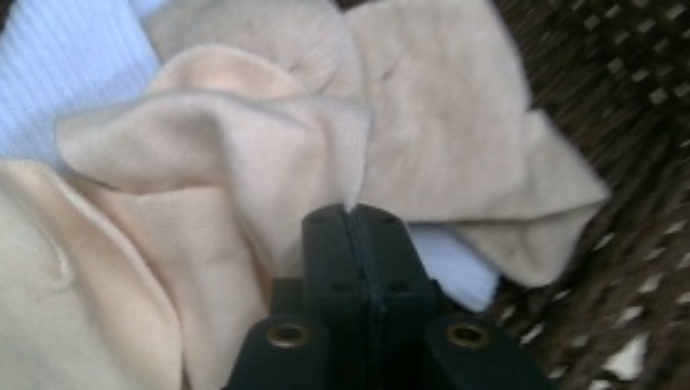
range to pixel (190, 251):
118 mm
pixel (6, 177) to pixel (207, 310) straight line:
50 mm
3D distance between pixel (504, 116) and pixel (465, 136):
14 mm
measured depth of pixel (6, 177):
101 mm
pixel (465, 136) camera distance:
189 mm
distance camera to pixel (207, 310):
118 mm
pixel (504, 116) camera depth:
189 mm
